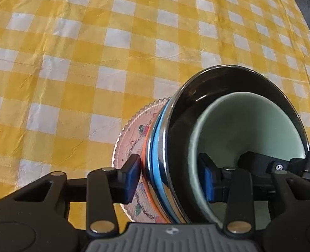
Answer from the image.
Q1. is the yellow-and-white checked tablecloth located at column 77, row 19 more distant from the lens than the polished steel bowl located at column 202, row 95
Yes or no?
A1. yes

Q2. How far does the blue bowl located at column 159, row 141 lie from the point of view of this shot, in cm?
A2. 12.0 cm

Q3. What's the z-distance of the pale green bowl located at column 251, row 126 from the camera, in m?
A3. 0.157 m

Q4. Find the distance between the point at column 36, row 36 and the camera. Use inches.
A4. 9.1 in

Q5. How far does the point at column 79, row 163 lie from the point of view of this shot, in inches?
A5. 8.3 in

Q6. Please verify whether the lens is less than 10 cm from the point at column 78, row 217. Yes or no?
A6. no

